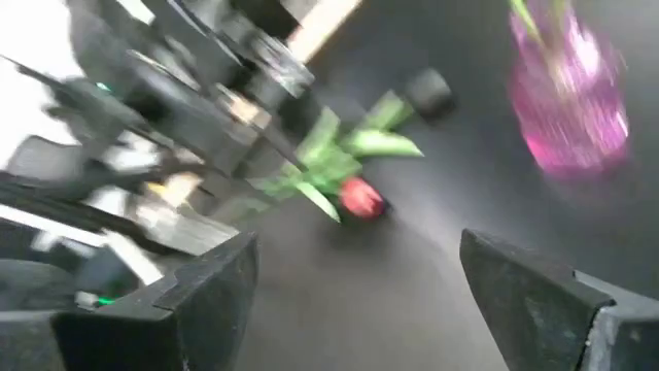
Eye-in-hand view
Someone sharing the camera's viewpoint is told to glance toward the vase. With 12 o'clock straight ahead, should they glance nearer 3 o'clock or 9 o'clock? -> 3 o'clock.
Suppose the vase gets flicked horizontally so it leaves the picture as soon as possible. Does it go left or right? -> Right.
